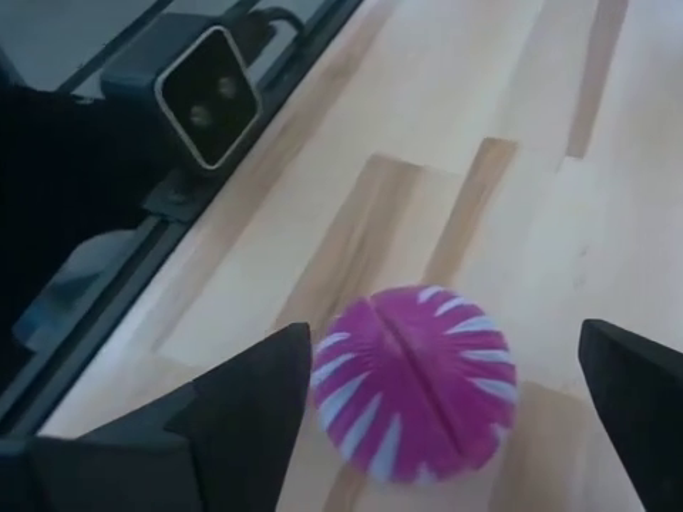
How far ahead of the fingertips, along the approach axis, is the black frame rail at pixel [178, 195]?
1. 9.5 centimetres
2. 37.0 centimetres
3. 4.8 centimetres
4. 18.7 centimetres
1
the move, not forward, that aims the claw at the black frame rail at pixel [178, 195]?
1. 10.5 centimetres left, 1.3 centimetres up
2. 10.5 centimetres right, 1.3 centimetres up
1
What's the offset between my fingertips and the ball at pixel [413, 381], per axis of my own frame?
0.8 centimetres left, 0.8 centimetres down, 0.5 centimetres back
